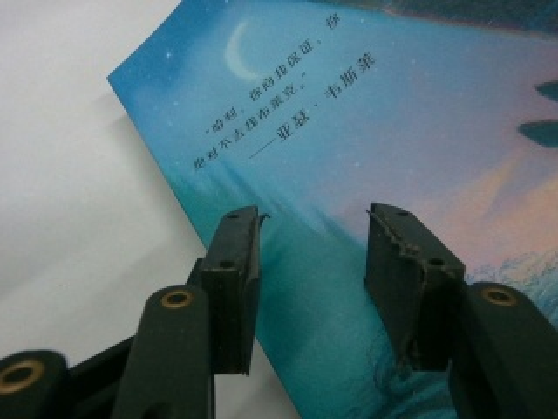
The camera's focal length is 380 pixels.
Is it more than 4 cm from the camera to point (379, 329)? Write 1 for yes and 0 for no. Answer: 1
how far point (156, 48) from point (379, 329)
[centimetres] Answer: About 13.9 cm.
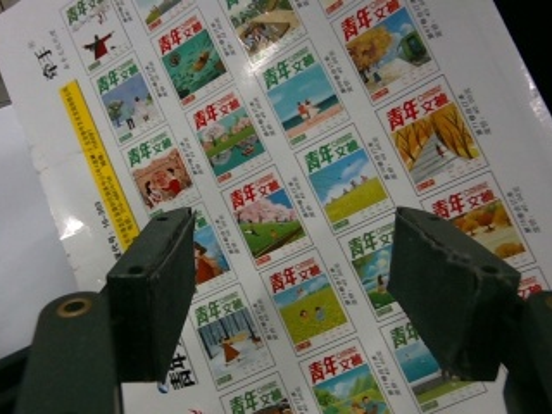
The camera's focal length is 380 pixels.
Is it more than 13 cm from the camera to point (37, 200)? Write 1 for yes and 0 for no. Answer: 1
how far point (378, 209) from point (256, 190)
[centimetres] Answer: About 5.1 cm.
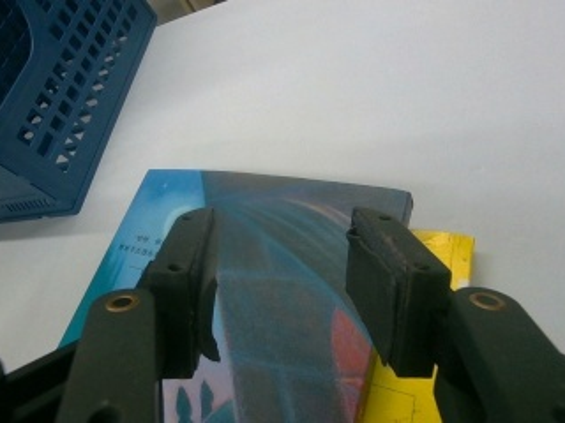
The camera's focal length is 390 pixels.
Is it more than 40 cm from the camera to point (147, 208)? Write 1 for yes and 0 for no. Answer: 0
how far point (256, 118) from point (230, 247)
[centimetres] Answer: About 12.7 cm.
